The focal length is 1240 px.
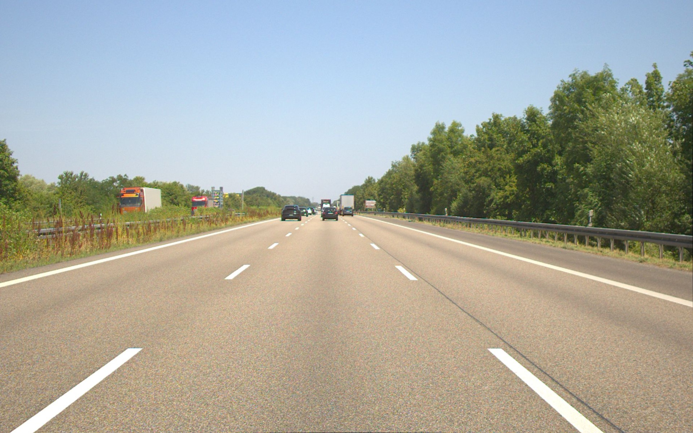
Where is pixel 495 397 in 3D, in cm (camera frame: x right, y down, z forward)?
(123, 150, 1010)

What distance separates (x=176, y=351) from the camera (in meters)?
12.9

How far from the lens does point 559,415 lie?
9207mm

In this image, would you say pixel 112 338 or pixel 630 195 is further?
pixel 630 195

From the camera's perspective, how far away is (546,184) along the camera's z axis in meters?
75.5

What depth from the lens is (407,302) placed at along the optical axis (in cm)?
1970

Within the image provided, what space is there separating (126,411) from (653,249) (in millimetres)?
29463

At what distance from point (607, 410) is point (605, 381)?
1475 millimetres

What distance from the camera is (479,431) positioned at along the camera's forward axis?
28.2 ft

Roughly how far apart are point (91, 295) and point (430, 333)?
7.62 meters

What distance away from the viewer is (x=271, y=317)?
55.3 ft

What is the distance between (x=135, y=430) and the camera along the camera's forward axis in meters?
8.48

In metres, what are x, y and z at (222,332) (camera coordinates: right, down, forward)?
(-1.47, 1.44, 14.97)

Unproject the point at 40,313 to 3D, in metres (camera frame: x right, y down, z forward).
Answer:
(-4.22, 1.41, 17.20)

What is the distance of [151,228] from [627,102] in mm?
21927

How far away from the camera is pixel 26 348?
1334 cm

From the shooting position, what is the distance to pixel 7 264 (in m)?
27.6

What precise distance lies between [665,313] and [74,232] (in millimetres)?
24525

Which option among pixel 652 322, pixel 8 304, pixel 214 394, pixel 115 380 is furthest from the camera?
pixel 8 304

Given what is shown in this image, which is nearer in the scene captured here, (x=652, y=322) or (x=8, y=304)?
(x=652, y=322)

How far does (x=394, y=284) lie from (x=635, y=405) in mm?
14385

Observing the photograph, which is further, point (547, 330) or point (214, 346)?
point (547, 330)

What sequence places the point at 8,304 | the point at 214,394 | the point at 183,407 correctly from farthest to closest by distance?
the point at 8,304, the point at 214,394, the point at 183,407
